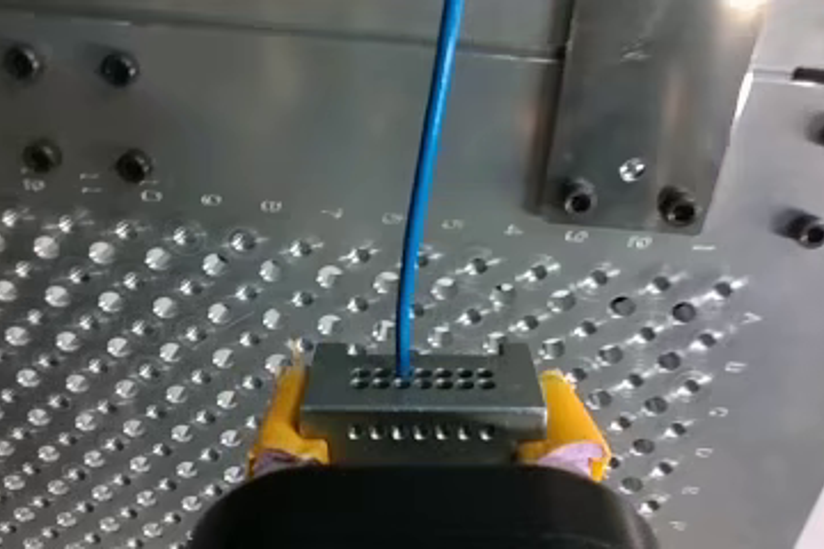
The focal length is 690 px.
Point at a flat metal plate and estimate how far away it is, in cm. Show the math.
Pixel: (646, 104)
Edges: (558, 90), (729, 126)
Apparent size = √((729 − 558)² + (126 − 90)²) = 175 px
True size ≈ 4.9 cm
Depth = focal length × true size / apparent size = 690 × 4.9 / 175 = 19.3 cm
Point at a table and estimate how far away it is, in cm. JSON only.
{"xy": [97, 298], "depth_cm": 25.2}
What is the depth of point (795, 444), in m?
0.254
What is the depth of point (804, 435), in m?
0.252
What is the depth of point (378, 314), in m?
0.244
